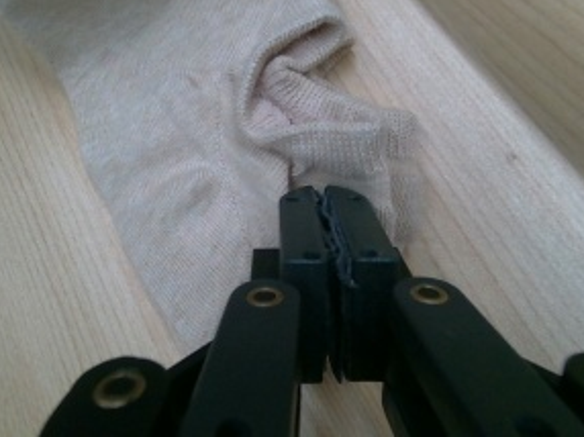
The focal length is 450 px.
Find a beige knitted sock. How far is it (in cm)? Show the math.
Location: (186, 35)
Opposite edges: (82, 148), (332, 2)
Size in the image = √((332 - 82)² + (148 - 2)²) = 290 px
True size ≈ 8.6 cm
Distance from the camera = focal length · true size / size in the image = 450 · 8.6 / 290 = 13.3 cm
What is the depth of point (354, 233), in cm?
7.2
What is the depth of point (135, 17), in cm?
14.5
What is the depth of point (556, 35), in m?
0.119
